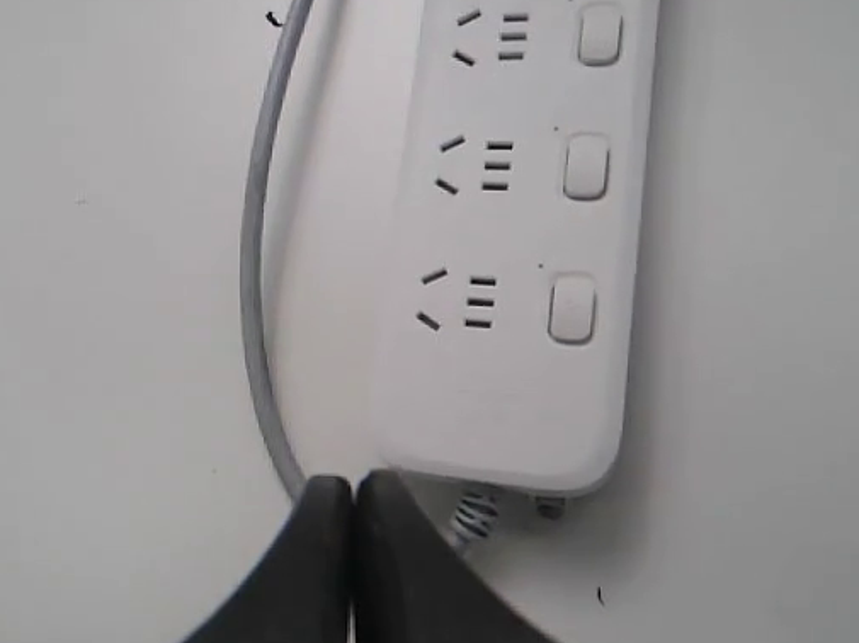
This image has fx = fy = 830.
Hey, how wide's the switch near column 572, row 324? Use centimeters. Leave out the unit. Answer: 1.1
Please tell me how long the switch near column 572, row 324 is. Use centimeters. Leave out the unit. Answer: 1.9
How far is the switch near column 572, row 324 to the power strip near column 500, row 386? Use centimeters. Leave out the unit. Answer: 2.6
